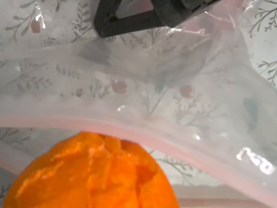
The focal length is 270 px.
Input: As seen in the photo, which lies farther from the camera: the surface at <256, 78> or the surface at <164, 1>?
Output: The surface at <256, 78>, it's more distant.
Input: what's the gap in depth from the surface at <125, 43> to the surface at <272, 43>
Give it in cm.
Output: Roughly 4.7 centimeters.
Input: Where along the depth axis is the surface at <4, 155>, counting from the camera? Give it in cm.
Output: I'd say 17.9 centimeters.
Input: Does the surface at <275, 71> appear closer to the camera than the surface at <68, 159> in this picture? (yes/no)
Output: no
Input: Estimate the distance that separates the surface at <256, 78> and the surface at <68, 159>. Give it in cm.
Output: The distance is about 21.8 centimeters.
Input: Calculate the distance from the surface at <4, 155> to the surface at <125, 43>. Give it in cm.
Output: About 12.5 centimeters.
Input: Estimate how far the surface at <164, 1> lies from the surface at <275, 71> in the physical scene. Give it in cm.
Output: 17.1 centimeters
